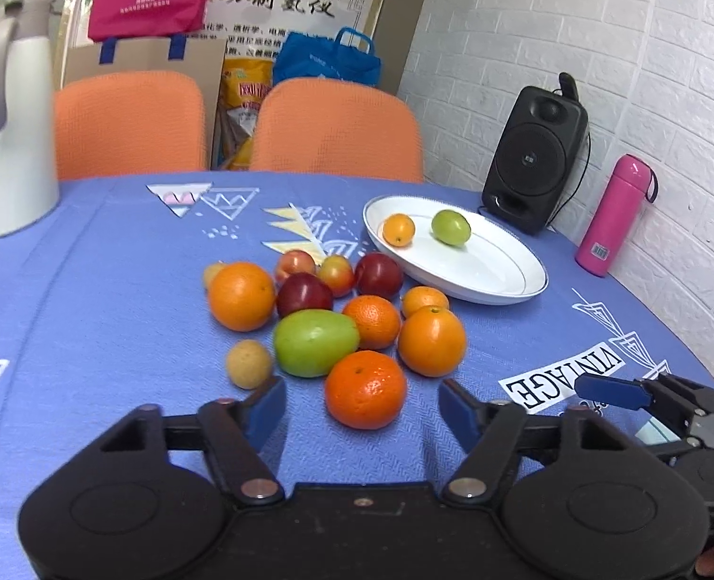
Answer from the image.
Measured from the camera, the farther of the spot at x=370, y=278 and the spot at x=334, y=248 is the spot at x=334, y=248.
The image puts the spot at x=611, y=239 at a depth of 42.9 cm.
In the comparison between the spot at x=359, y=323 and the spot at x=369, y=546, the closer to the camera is the spot at x=369, y=546.
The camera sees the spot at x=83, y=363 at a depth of 16.1 cm.
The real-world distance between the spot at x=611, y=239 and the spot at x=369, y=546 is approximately 55.6 cm.
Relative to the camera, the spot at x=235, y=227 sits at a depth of 33.1 cm.
